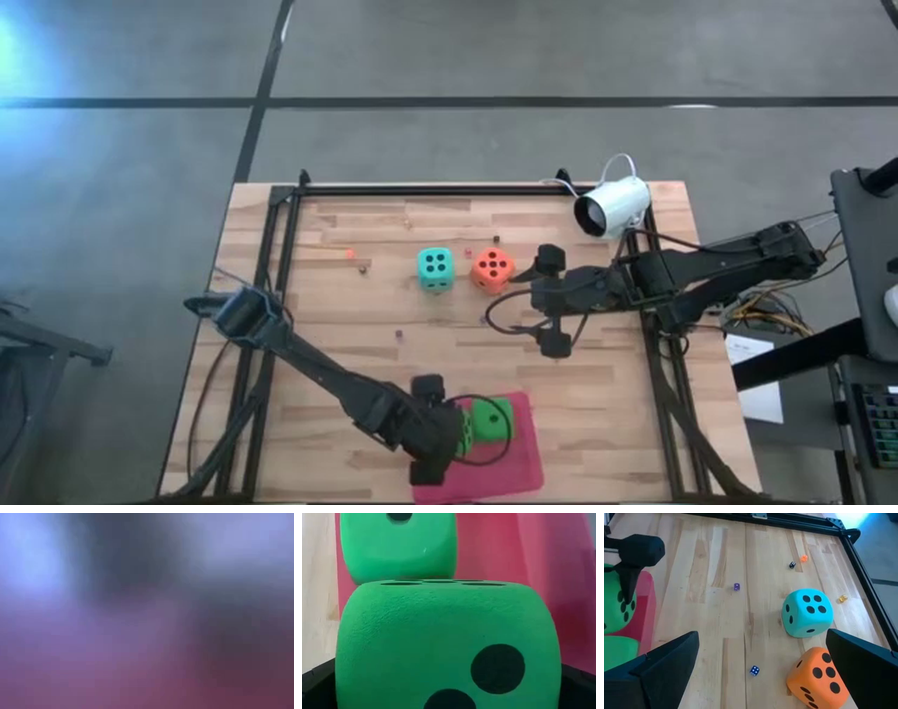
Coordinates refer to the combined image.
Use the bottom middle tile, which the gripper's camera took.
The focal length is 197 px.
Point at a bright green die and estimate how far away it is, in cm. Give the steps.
Position in the image: (447, 653)
Edge pixels: (337, 652), (558, 652)
Size in pixels = 558 - 337 = 221 px
Actual size ≈ 7.2 cm
Depth = focal length · actual size / size in pixels = 197 · 7.2 / 221 = 6.4 cm
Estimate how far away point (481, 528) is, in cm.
21.0
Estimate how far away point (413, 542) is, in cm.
12.1
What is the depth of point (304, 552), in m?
0.20
